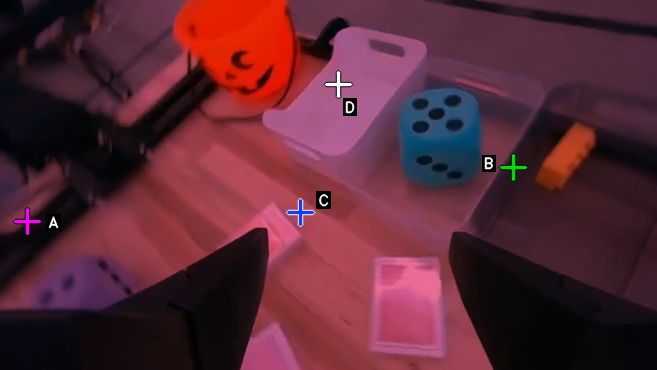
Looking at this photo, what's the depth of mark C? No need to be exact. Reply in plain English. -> Approximately 43 centimetres.
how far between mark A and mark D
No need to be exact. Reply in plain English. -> About 52 centimetres apart.
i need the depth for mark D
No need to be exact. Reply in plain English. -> 50 centimetres, roughly.
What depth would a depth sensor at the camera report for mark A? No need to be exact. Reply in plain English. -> Depth: 51 centimetres.
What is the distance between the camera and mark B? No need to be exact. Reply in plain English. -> Approximately 34 centimetres.
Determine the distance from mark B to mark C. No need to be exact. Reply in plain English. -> Best guess: 25 centimetres.
